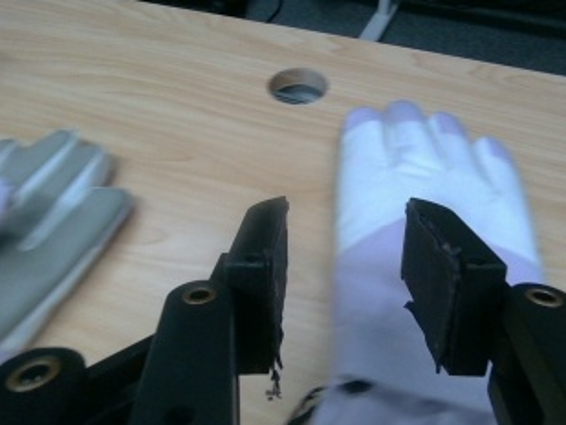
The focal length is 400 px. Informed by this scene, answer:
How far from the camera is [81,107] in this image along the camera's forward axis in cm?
32.6

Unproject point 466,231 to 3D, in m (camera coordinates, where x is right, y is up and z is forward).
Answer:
(0.039, -0.004, 0.082)

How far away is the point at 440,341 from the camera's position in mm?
77

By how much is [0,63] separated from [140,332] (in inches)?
12.16

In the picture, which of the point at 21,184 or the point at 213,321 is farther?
the point at 21,184

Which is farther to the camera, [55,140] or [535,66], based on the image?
[535,66]

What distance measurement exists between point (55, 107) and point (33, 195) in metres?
0.12

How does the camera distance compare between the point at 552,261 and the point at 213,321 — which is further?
the point at 552,261

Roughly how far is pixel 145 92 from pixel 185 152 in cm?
8.5

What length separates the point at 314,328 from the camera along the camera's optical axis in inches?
8.06

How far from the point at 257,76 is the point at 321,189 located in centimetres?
13.7

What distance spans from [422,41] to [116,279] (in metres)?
1.49

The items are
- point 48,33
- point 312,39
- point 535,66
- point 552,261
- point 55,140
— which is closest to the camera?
point 552,261

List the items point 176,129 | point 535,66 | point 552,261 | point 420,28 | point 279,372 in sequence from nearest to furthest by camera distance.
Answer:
point 279,372
point 552,261
point 176,129
point 535,66
point 420,28

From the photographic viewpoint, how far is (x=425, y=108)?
0.997 ft

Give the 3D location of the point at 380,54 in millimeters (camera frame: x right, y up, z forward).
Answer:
(88, 142, 352)

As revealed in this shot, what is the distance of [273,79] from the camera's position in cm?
33.8

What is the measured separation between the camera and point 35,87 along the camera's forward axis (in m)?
0.34

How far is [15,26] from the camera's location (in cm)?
40.7

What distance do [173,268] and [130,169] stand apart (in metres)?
0.09

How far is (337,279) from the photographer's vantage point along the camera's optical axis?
0.644 ft

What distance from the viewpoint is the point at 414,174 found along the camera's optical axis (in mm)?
211

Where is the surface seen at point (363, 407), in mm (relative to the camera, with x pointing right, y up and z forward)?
(31, -75, 151)
